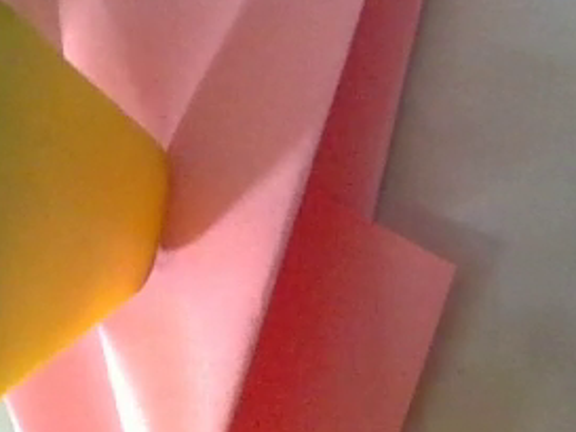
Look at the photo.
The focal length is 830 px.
Need the farther of point x=7, y=55 and point x=224, y=418 from the camera. -> Point x=224, y=418.
Point x=161, y=325 is how far from the camera, in cm? Roughly is fine. -> 10cm.
Has point x=39, y=272 got more than 10cm of space between it and the camera? (Y/N) -> N.
